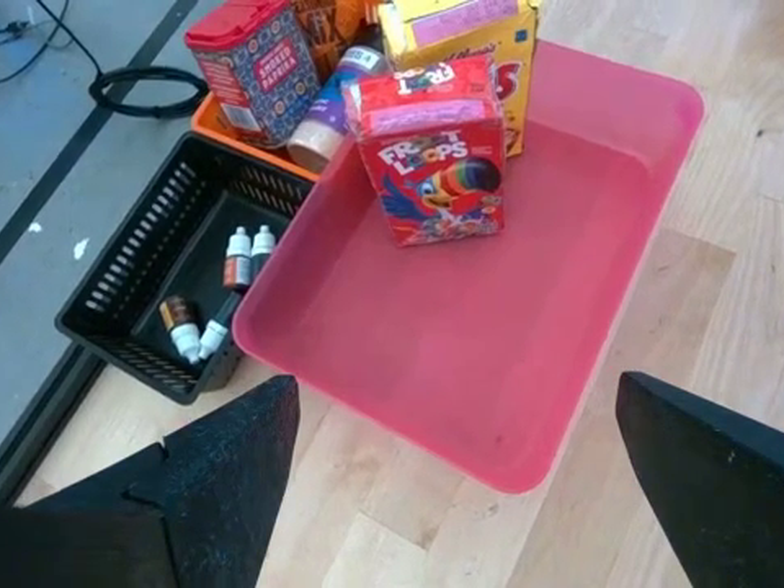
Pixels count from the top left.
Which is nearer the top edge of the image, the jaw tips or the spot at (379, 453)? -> The jaw tips.
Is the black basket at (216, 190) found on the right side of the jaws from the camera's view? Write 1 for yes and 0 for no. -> 0
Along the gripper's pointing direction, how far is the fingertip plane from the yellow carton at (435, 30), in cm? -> 19.8 cm forward.
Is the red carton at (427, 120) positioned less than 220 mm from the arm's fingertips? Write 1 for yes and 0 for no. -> 1
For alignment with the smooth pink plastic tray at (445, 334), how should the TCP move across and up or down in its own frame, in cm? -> 1.5 cm right, 8.3 cm down.
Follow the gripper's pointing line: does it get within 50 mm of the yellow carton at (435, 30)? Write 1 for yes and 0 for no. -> 0
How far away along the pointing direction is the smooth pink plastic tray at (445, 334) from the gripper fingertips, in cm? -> 21.9 cm.
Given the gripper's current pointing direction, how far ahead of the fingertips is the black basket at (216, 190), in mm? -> 296 mm.
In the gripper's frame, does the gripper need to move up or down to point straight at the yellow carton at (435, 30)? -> Up.
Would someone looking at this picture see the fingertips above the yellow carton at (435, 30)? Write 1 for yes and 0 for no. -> 0.
